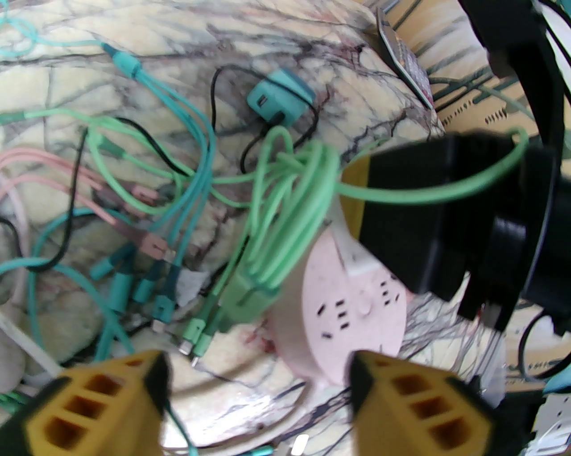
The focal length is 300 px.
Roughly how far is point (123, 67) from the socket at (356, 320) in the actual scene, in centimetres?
21.4 centimetres
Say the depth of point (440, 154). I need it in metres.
0.079 metres
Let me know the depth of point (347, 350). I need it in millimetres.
143 millimetres
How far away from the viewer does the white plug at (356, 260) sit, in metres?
0.150 metres
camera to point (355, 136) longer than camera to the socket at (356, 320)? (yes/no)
Yes
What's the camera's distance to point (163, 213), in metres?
0.164 metres
